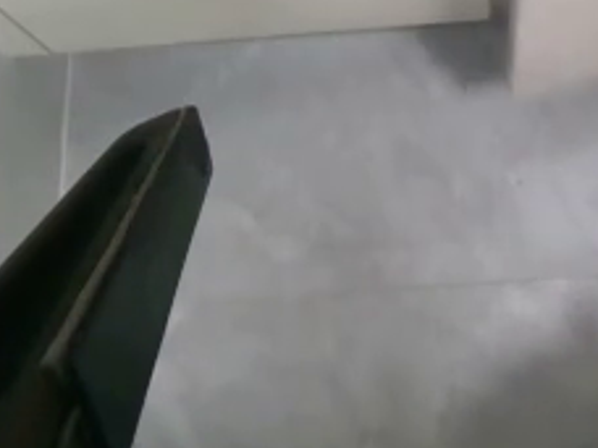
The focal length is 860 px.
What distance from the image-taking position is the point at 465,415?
0.766m

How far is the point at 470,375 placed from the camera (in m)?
0.771

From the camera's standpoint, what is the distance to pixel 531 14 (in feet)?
2.186

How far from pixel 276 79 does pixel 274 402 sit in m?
0.300

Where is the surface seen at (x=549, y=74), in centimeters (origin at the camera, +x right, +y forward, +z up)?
(23.3, 77.4, 14.1)

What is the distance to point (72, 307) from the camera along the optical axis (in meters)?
0.100

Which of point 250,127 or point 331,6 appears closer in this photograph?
point 331,6

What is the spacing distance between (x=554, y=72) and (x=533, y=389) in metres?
0.291

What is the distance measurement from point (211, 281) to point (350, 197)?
14.8 cm

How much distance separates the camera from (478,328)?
77.7cm

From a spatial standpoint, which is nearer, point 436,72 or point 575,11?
point 575,11

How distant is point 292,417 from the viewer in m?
0.792

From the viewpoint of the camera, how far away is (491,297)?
30.74 inches

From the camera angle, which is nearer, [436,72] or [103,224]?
[103,224]

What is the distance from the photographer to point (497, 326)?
0.775 metres

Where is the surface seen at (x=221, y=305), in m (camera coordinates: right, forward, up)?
(-0.067, 0.821, -0.072)

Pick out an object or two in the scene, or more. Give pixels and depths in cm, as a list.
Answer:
- floor (415, 292): 79.2 cm

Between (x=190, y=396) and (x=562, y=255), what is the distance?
0.360m
